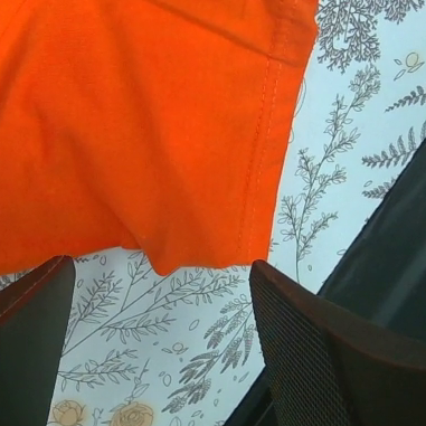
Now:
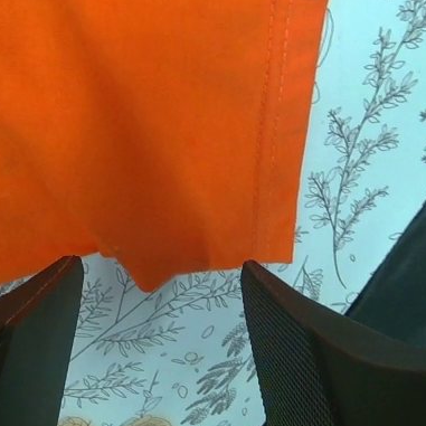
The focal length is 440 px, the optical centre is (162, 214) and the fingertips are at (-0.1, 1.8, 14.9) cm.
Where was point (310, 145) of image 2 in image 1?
[284, 175]
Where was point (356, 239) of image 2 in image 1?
[313, 252]
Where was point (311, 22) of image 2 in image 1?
[292, 85]
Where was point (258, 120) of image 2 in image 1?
[250, 151]
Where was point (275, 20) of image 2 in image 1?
[268, 80]
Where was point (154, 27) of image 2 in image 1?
[185, 76]
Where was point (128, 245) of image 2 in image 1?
[150, 238]
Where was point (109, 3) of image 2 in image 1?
[156, 56]
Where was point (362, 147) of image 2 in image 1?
[321, 179]
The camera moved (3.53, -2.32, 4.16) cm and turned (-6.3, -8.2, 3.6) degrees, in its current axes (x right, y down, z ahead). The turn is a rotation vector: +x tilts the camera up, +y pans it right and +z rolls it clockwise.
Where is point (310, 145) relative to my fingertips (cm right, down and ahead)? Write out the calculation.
Match in image 1: (284, 175)
Lens distortion: small
Without the rotation = (284, 175) rotated by (6.3, 8.2, -3.6) degrees = (353, 112)
Disparity in x = 353 − 310 = 43 px
Pixels from centre = 353 − 162 = 191 px
Depth = (focal length × move right − pixels from centre × move ahead) / disparity = (440 × 3.53 − 191 × 4.16) / 43 = (1553.2 − 794.56) / 43 = 758.64 / 43 = 17.6 cm
Right of the camera = (x − centre x) × depth / focal length = (310 − 162) × 17.6 / 440 = 5.9 cm
Down from the camera = (y − centre y) × depth / focal length = (145 − 214) × 17.6 / 440 = -2.8 cm
From the fingertips = (right, down, depth) − fingertips = (5.9, -2.8, 17.6) − (-0.1, 1.8, 14.9) = (6.0, -4.6, 2.7) cm
Between the fingers? no
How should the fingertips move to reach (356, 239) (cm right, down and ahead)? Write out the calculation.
Match in image 1: (313, 252)
Lens distortion: small
Without the rotation = (313, 252) rotated by (6.3, 8.2, -3.6) degrees = (388, 192)
Disparity in y = 192 − 239 = -47 px
Pixels from centre = 192 − 214 = -22 px
Depth = (focal length × move down − pixels from centre × move ahead) / disparity = (440 × (-2.32) − (-22) × 4.16) / (-47) = (-1020.8 − (-91.52)) / (-47) = -929.28 / (-47) = 19.8 cm
Right of the camera = (x − centre x) × depth / focal length = (356 − 162) × 19.8 / 440 = 8.7 cm
Down from the camera = (y − centre y) × depth / focal length = (239 − 214) × 19.8 / 440 = 1.1 cm
From the fingertips = (right, down, depth) − fingertips = (8.7, 1.1, 19.8) − (-0.1, 1.8, 14.9) = (8.8, -0.7, 4.9) cm
Between the fingers? no
